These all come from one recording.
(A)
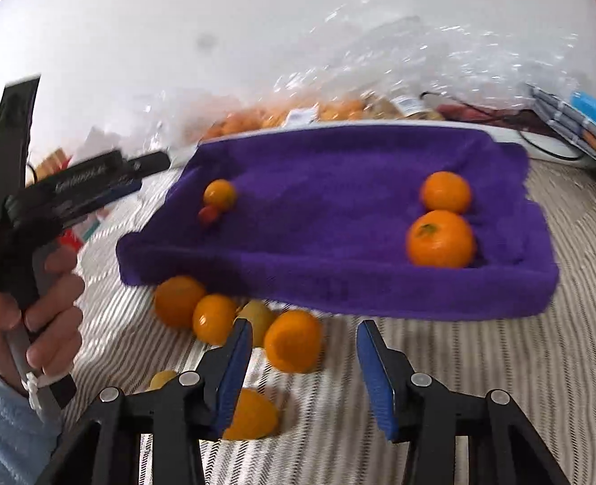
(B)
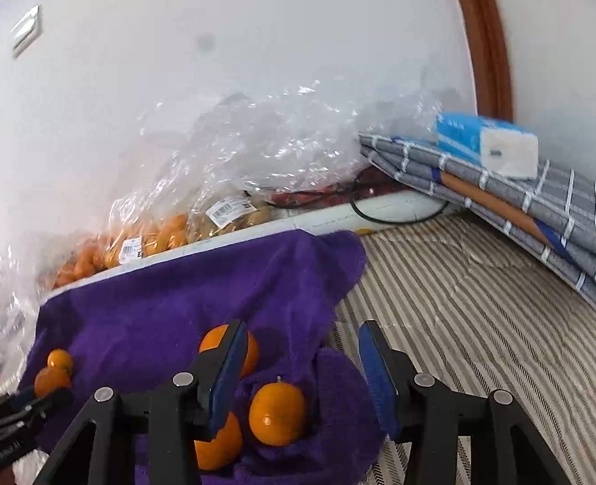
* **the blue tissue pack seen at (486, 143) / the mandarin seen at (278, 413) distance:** 305 millimetres.
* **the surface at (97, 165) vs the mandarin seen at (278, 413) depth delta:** 249 millimetres.
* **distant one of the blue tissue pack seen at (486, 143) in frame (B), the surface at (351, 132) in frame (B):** The surface at (351, 132) in frame (B).
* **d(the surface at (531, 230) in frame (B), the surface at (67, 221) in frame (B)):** 673 millimetres.
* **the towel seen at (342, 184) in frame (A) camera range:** 262 millimetres.
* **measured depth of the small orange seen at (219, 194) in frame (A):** 261 millimetres.
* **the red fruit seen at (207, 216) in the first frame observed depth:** 247 millimetres.
